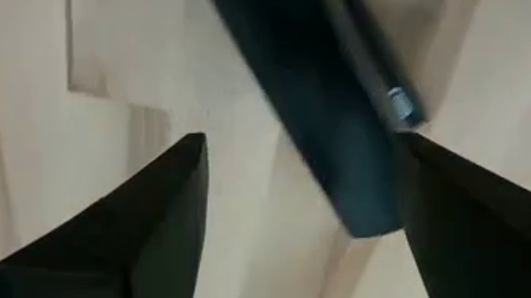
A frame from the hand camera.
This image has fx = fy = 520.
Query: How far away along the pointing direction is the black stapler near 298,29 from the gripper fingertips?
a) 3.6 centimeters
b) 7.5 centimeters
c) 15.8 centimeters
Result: a
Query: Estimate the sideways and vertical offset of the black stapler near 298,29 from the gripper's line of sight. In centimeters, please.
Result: Left: 0.1 centimeters / up: 1.9 centimeters
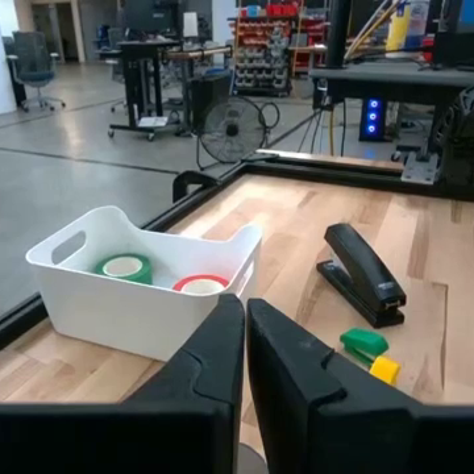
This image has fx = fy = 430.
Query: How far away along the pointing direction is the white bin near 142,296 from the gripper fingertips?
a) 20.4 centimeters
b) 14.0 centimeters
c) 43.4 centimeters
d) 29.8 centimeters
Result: a
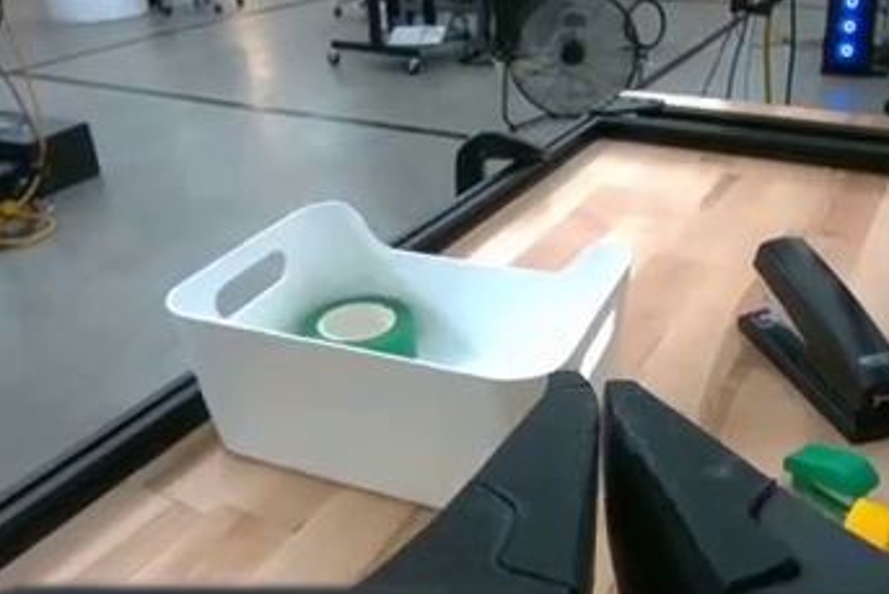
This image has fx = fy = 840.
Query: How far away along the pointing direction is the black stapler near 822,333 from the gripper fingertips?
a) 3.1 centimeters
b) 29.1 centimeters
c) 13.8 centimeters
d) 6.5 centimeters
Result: b
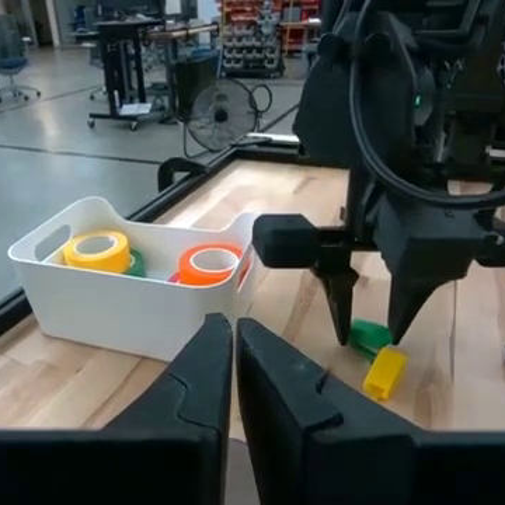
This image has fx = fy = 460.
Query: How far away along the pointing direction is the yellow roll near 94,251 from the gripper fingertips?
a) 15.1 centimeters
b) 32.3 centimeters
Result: b
